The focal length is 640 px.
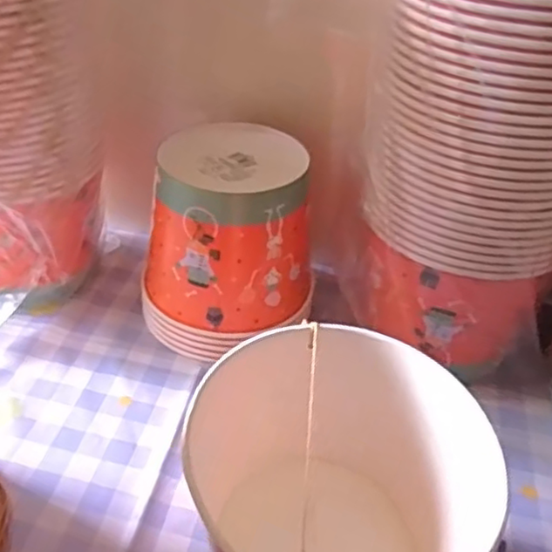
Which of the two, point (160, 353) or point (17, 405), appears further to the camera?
point (160, 353)

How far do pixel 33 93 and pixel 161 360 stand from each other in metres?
0.250

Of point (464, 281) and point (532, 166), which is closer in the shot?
point (532, 166)

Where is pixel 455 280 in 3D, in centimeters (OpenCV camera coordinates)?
(13.4, 0.3, 49.4)

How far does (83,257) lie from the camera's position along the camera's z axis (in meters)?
0.607

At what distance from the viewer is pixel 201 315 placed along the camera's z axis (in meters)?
0.553

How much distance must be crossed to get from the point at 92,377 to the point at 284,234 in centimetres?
20.8

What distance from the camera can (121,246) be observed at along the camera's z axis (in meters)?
0.693

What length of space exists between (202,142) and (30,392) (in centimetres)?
26.1

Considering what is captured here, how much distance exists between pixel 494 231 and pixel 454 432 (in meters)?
0.159

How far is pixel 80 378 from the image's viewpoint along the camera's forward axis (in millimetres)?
548

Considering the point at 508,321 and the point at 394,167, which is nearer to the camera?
the point at 394,167

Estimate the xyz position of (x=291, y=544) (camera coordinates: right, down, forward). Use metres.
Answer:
(0.008, 0.154, 0.379)

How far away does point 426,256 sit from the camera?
0.490 metres

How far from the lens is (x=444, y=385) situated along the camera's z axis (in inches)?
14.69

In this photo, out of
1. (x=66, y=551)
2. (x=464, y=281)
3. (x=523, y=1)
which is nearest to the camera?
(x=523, y=1)

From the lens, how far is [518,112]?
41.4 cm

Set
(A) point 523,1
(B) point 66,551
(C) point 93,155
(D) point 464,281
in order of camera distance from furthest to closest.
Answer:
(C) point 93,155 → (D) point 464,281 → (B) point 66,551 → (A) point 523,1

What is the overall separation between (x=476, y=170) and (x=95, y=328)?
36.7 centimetres

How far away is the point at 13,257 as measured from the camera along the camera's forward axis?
57.0 cm

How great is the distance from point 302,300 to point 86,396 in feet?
0.682

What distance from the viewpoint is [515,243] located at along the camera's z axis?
46.2 centimetres

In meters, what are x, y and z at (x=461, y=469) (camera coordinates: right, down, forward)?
(0.097, 0.101, 0.350)
